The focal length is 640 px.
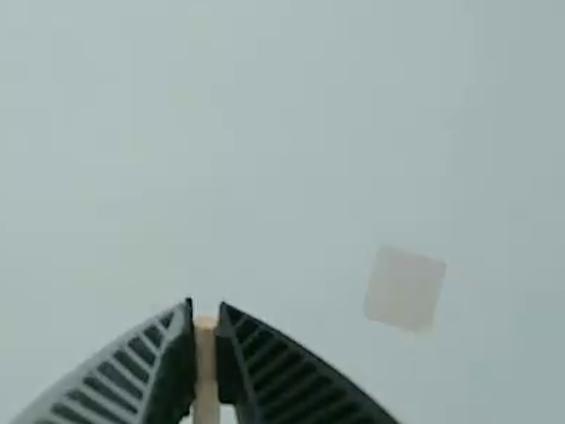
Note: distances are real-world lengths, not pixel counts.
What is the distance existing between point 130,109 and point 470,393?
0.34 metres

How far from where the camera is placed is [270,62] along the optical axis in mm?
475

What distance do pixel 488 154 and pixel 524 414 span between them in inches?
8.14

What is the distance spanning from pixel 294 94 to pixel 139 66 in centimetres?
11.5

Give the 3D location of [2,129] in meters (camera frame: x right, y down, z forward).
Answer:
(-0.193, -0.057, 0.437)

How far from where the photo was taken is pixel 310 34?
476 mm

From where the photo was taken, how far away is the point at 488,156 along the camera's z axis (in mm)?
494

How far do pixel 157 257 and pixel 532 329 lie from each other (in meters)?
0.30

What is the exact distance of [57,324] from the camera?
45.0 cm

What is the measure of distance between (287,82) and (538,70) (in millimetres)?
188

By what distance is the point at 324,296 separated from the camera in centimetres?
48.5

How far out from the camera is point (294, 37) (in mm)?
475

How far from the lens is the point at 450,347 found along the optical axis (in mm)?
504

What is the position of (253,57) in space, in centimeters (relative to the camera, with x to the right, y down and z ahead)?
(-2.2, -11.4, 47.3)

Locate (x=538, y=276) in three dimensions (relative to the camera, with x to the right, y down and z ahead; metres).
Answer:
(0.198, 0.050, 0.511)

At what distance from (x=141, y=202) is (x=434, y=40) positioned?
0.798ft

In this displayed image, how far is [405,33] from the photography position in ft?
1.55

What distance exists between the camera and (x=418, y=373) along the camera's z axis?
0.50 m
